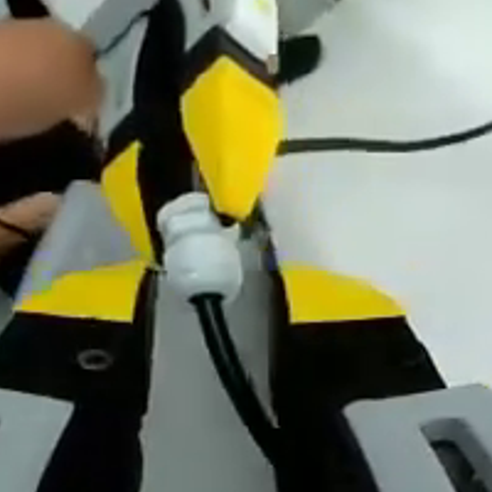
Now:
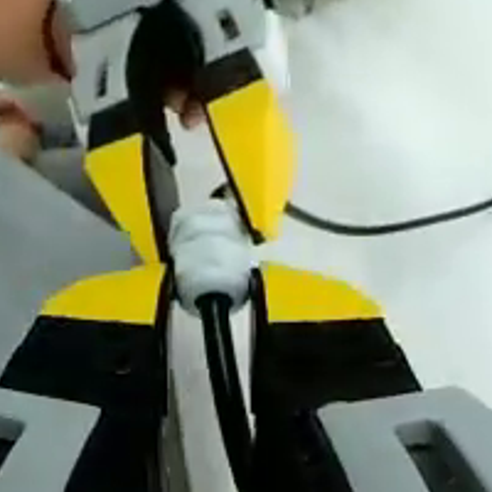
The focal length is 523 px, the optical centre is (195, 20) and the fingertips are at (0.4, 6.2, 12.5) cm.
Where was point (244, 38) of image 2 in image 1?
[214, 15]
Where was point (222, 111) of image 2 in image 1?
[190, 100]
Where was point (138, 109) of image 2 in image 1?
[140, 115]
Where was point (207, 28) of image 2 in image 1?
[189, 15]
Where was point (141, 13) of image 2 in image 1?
[147, 17]
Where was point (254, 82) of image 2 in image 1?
[216, 61]
